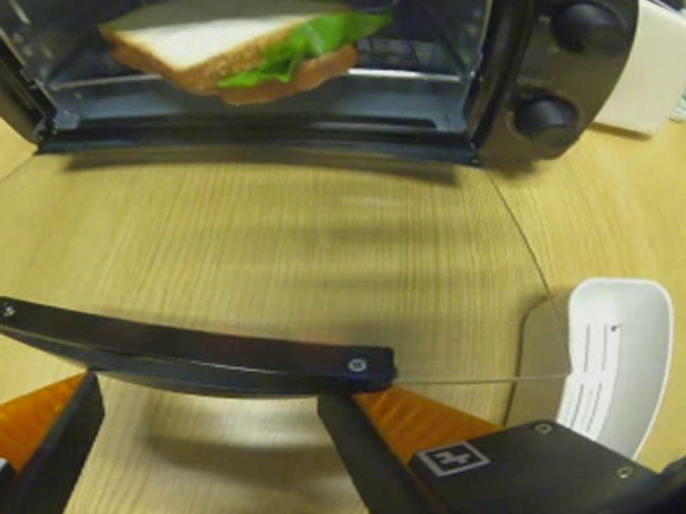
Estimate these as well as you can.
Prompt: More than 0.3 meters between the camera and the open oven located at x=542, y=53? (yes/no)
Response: no

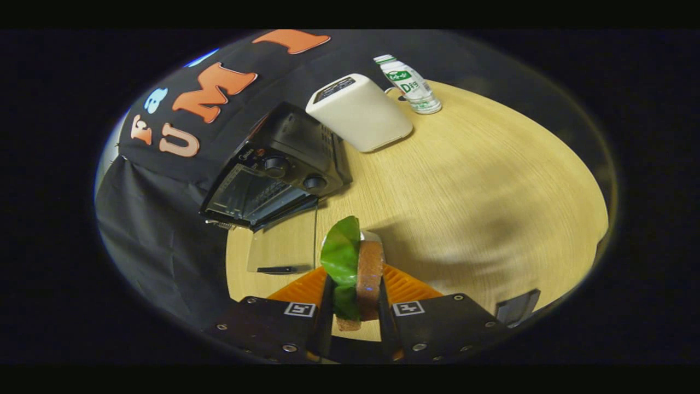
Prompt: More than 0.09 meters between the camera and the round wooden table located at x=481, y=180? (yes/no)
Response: yes

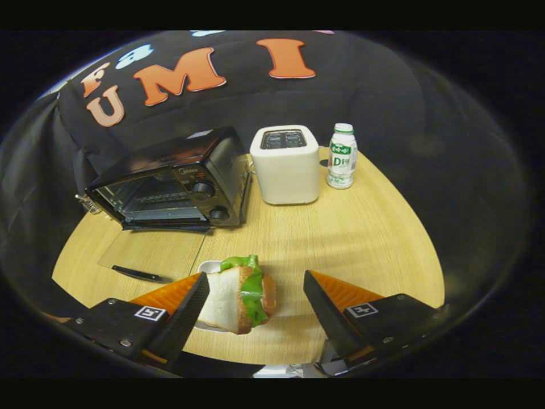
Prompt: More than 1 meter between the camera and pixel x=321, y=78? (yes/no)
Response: no

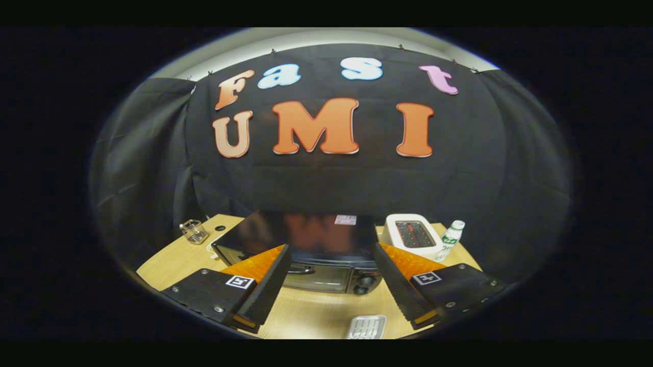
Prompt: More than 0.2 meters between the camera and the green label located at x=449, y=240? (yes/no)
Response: yes

